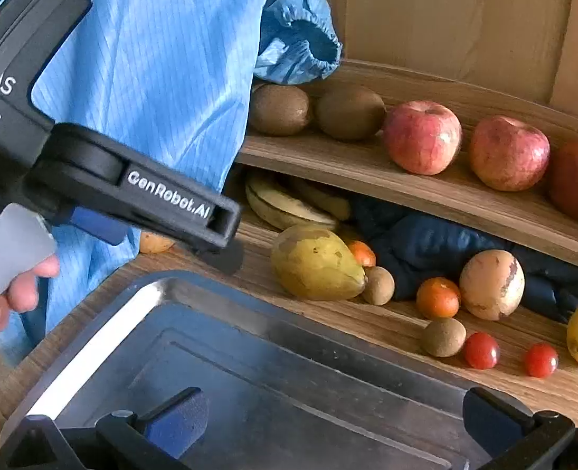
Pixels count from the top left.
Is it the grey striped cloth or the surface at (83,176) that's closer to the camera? I don't see a grey striped cloth.
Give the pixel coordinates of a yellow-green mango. (318,263)
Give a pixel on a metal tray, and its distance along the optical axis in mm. (278,318), 258 mm
